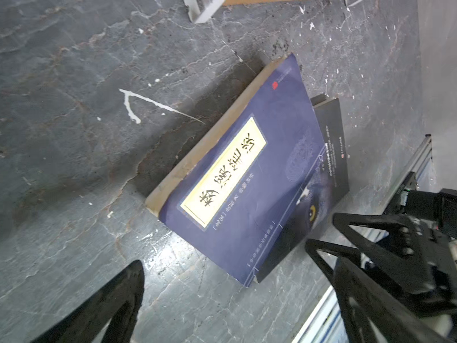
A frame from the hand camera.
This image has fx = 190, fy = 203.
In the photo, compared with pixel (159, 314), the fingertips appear higher.
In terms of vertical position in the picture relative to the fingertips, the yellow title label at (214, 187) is further up.
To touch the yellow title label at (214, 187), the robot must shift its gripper 2.0 cm left, 0.2 cm up and 6.9 cm forward.
